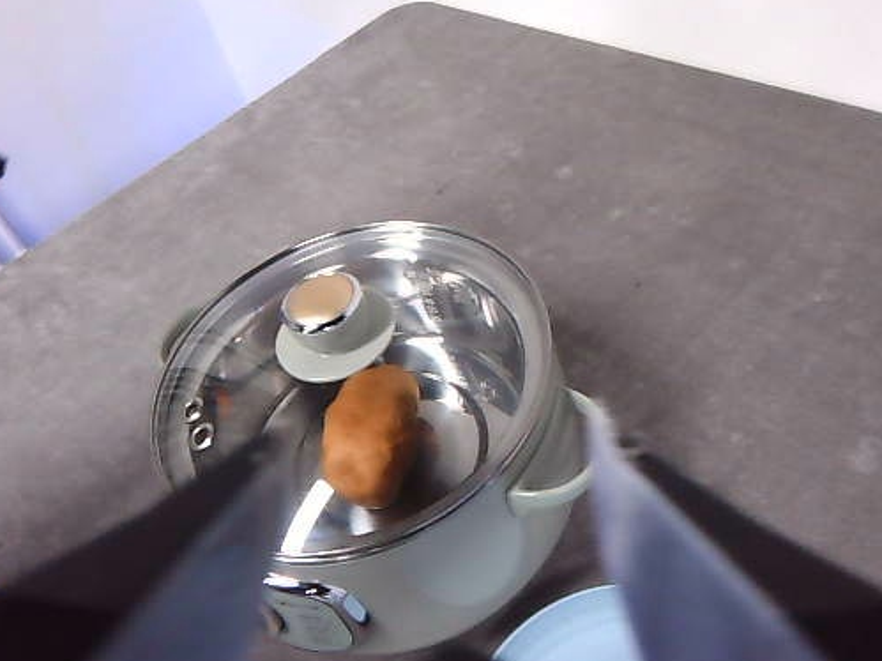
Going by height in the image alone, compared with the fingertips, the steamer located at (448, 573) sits lower.
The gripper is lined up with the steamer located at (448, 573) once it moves 0.2 cm to the right and 21.5 cm down.
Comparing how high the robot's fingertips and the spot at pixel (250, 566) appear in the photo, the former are higher.
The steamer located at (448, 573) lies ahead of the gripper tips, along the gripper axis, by 21.7 cm.
